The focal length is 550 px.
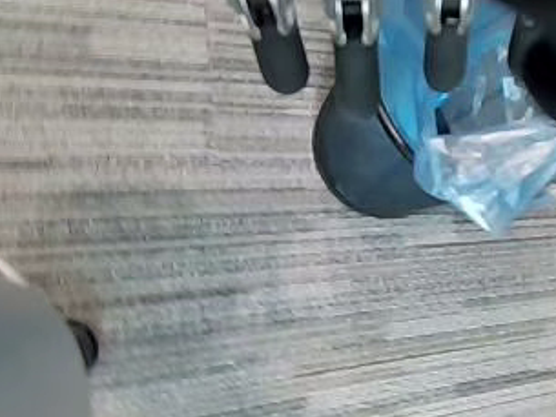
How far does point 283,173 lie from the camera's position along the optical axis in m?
0.593

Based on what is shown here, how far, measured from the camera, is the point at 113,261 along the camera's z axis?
1.819 feet

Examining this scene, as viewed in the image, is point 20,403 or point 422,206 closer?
point 20,403

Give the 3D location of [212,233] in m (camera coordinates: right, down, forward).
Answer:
(-0.061, 0.025, 0.572)

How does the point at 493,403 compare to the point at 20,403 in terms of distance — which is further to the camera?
the point at 493,403

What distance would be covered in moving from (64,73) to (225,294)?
0.253 meters

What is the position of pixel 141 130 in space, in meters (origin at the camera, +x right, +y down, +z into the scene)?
(-0.126, -0.076, 0.575)

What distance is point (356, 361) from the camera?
1.898ft

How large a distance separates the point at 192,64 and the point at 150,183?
5.06 inches

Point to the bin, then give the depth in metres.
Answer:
(360,155), 0.523 metres

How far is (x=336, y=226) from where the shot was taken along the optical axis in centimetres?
59.5

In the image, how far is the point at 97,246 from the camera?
554 millimetres

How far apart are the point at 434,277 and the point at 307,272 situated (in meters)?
0.150

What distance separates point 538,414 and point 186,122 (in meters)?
0.522

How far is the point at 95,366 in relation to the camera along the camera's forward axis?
539 millimetres

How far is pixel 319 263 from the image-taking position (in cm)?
58.7

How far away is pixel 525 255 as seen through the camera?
0.640 metres
